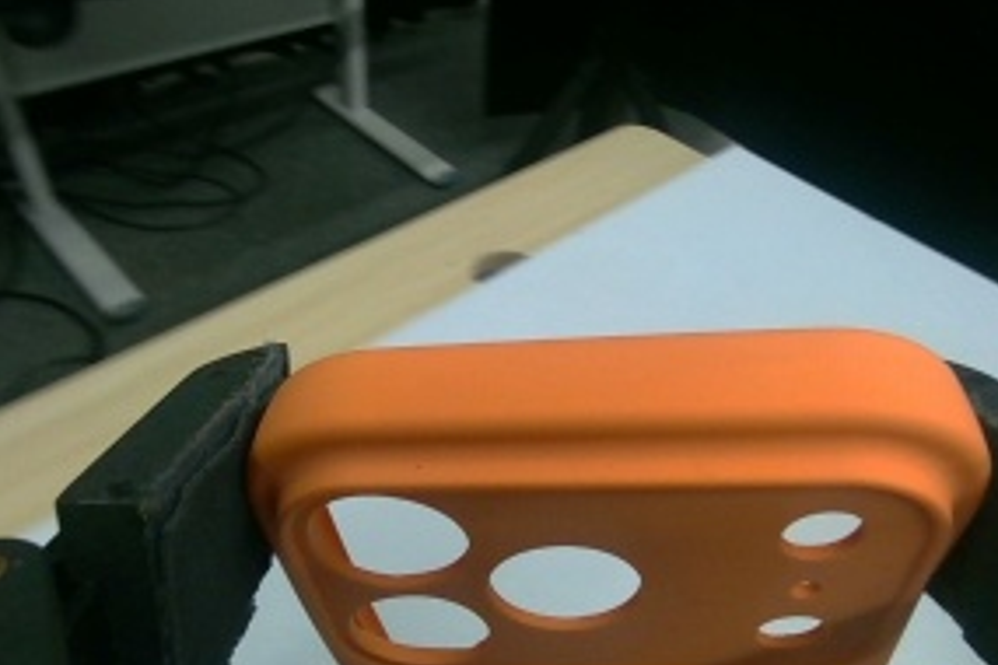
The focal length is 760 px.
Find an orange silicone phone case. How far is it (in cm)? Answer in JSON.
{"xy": [754, 463], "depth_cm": 6.8}
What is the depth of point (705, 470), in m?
0.069
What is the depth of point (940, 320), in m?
0.494
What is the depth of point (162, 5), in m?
1.500
